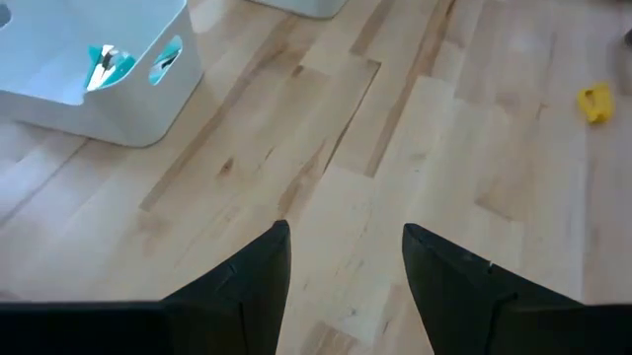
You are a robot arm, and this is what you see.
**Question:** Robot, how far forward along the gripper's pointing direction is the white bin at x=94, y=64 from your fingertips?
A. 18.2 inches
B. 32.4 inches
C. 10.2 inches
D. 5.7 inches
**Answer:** C

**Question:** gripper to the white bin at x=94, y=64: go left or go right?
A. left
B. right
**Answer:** A

